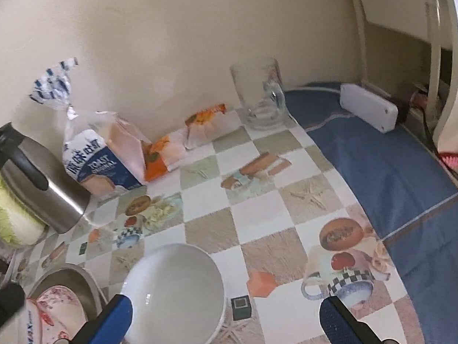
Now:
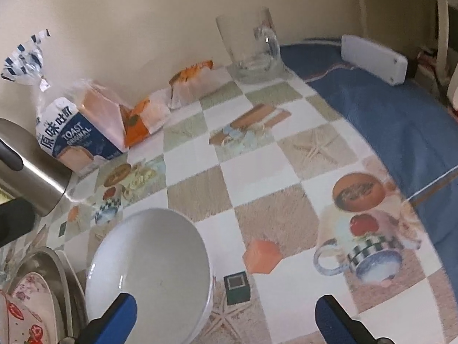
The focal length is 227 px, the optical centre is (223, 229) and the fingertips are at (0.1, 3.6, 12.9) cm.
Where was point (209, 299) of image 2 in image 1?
[223, 315]
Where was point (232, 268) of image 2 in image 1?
[238, 292]
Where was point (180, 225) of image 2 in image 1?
[201, 258]
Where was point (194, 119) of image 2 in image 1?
[208, 161]
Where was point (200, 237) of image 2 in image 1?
[216, 268]
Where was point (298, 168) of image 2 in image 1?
[293, 213]
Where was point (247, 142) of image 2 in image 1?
[253, 188]
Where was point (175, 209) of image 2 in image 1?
[194, 243]
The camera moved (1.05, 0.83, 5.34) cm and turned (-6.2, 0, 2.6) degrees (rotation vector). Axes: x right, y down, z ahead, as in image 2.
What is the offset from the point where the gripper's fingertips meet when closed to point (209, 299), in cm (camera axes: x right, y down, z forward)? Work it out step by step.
In image 1: (223, 315)
Lens distortion: small
Corrected for the turn = (223, 315) rotated by (6.2, 0, -2.6) degrees = (226, 288)
Parallax in x = 226 - 209 = 17 px
Pixels from centre = 226 - 223 = 3 px
Depth = (focal length * move right - pixels from centre * move ahead) / parallax = (227 * 1.05 - 3 * 5.34) / 17 = (238.35 - 16.02) / 17 = 222.33 / 17 = 13.1 cm
Right of the camera ~ -0.9 cm
Down from the camera ~ 4.2 cm
Offset = (right, down, depth) - fingertips = (-0.9, 4.2, 13.1) - (0.1, 3.6, 12.9) = (-1.0, 0.6, 0.2) cm
If I closed now, would that point be between the fingertips? yes
